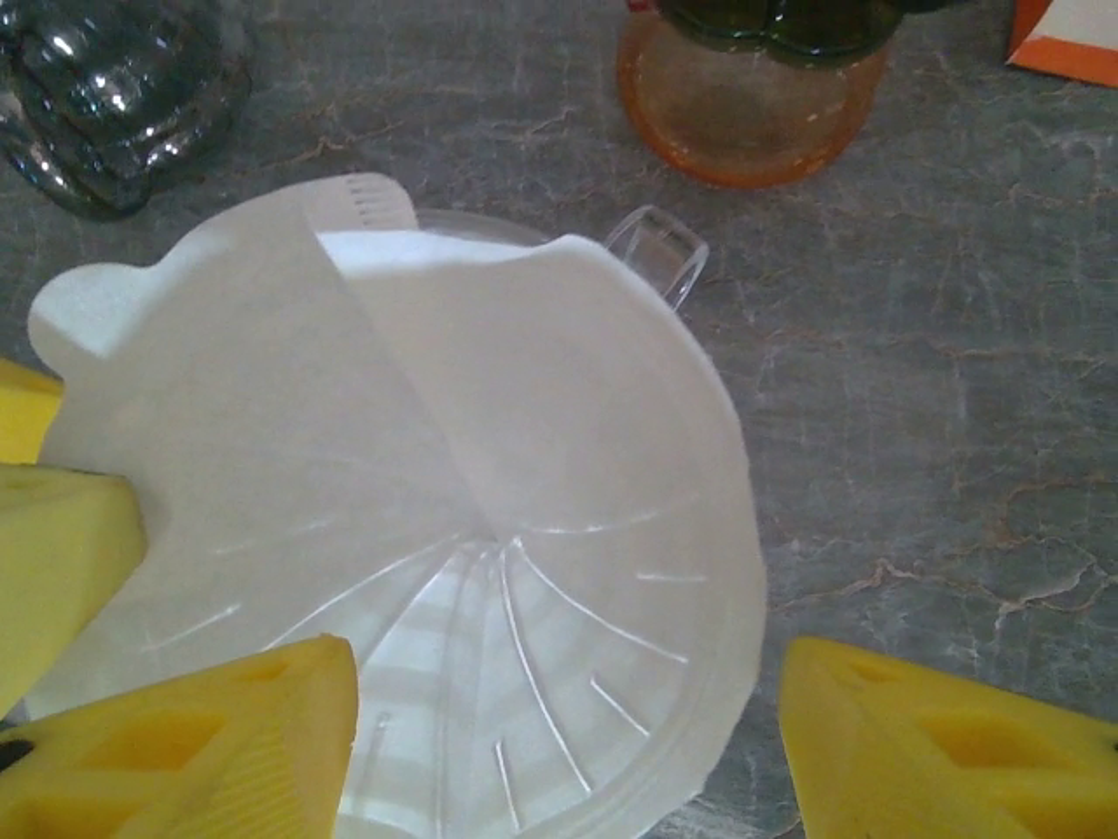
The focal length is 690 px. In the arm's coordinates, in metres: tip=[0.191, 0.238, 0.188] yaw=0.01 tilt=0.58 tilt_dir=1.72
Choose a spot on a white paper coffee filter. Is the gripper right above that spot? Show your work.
White paper coffee filter: pixel (350, 402)
Going straight down, the gripper lands at: (582, 630)
Gap right in the image ≈ -0.041 m
Gap up in the image ≈ 0.040 m
Image right, in the arm's axes = (cos(yaw), sin(yaw)) = (cos(0.01), sin(0.01)) = (1.000, 0.010)
Image up, in the arm's axes = (-sin(yaw), cos(yaw)) = (-0.010, 1.000)
Move = gap right × image right + gap up × image up = -0.041 × (1.000, 0.010) + 0.040 × (-0.010, 1.000) = (-0.041, 0.040) m
Goal = tip + move = (0.191, 0.238) + (-0.041, 0.040) = (0.150, 0.278) m
Length of the move = √((-0.041)² + 0.040²) = 0.057 m
Lined up (within 0.02 m)? 0.057 ≥ 0.02, so no
